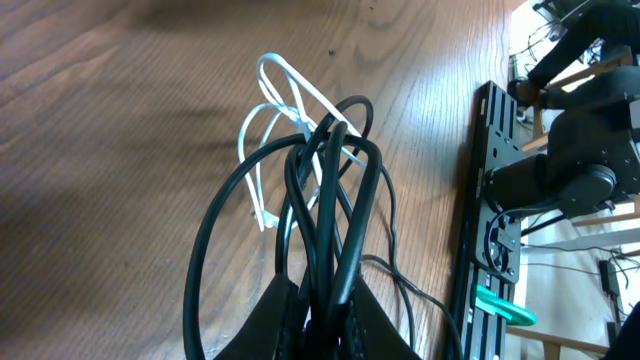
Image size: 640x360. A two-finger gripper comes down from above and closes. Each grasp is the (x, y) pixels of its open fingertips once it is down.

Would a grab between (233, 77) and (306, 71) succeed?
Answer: Yes

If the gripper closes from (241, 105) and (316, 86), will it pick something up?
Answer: Yes

